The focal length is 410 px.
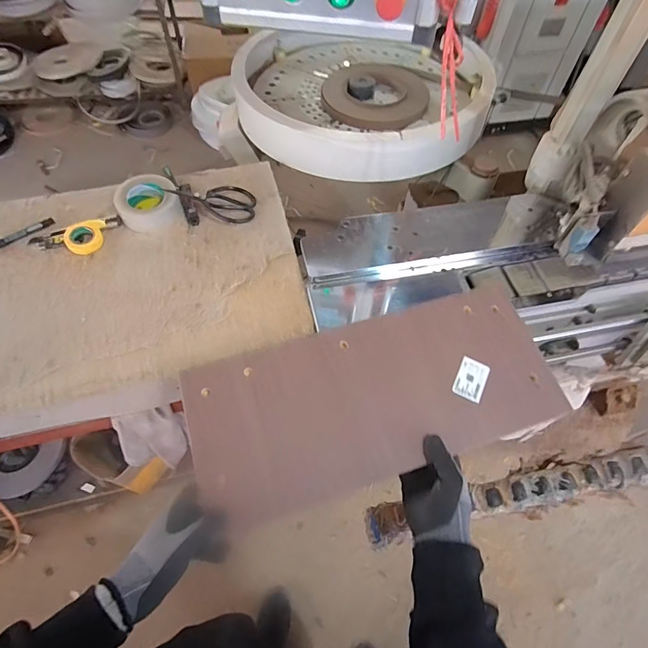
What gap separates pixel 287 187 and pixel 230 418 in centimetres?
200.0

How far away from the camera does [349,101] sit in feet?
3.588

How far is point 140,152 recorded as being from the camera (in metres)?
2.368

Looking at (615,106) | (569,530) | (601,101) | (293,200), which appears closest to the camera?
(601,101)

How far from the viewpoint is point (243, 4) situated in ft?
2.106

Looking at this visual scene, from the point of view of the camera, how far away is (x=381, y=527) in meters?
0.592

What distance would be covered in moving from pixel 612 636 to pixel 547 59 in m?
2.484

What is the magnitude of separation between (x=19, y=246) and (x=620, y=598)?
6.664 feet

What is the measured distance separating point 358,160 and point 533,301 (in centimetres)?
48.1

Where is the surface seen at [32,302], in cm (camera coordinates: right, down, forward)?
(-53.4, -3.8, 76.9)

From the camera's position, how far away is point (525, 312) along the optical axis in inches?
32.69

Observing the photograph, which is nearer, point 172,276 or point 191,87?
point 172,276

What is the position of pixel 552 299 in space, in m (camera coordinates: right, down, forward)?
(0.448, -0.048, 0.800)

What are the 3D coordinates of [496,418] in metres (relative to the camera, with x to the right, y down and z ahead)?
(0.257, 0.141, 0.605)

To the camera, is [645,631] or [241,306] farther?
[645,631]

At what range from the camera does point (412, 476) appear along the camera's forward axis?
559mm

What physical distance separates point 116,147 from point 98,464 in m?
1.908

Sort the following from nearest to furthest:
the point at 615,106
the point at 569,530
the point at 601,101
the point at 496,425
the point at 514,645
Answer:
the point at 496,425
the point at 601,101
the point at 615,106
the point at 514,645
the point at 569,530

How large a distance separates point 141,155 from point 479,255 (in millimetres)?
2182

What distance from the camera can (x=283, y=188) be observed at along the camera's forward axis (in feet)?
7.707

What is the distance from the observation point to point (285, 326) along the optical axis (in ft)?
2.433

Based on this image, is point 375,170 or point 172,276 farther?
point 375,170

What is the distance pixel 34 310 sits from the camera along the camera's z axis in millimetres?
757
